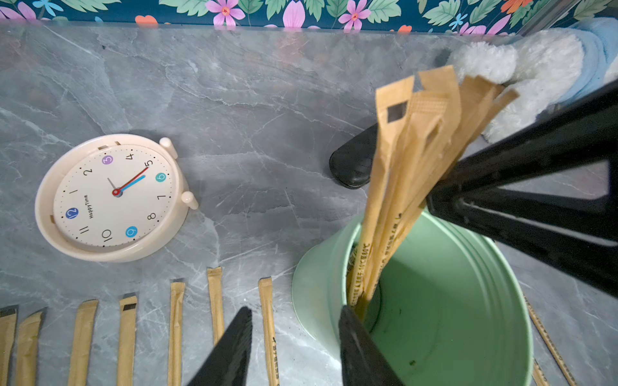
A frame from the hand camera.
camera range to the clock at pixel (113, 197) ... 21.8 centimeters
lateral correction for the clock at pixel (113, 197) ... left
